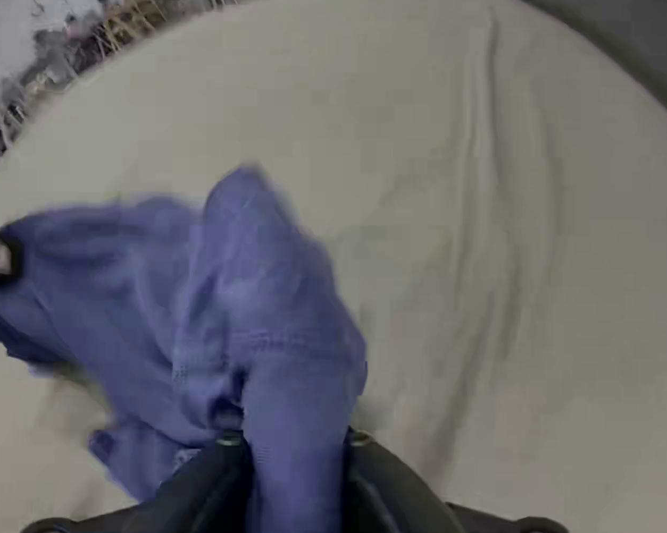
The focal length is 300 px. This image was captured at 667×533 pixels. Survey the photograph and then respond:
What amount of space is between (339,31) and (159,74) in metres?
0.468

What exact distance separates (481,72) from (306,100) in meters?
0.262

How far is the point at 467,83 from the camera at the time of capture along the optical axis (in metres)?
0.341

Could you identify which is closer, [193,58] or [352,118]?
[352,118]

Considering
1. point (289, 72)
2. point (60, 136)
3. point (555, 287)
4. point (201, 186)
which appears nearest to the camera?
point (555, 287)

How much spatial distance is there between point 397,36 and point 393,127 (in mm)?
320

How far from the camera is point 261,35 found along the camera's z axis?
0.582 m

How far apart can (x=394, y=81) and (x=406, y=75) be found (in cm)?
2.5

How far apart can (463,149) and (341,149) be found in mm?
124

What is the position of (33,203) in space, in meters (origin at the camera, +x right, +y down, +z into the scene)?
(-0.620, -0.155, 0.413)

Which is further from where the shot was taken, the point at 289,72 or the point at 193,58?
the point at 193,58

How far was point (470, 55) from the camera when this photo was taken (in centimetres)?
39.0

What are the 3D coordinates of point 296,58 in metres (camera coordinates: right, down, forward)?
(-0.051, -0.362, 0.446)

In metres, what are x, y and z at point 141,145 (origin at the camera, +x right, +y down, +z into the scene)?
(-0.290, -0.197, 0.385)

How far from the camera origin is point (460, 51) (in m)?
0.400

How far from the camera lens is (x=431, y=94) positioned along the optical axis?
1.090 feet

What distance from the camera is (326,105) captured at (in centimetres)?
34.2

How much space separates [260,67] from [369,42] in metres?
0.198

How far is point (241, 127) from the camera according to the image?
0.347m

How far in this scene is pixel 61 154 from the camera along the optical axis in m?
0.500

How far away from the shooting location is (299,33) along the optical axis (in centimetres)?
53.5

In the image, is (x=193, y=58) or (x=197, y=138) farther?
(x=193, y=58)

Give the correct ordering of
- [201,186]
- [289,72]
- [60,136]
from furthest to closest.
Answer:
[60,136] > [289,72] > [201,186]
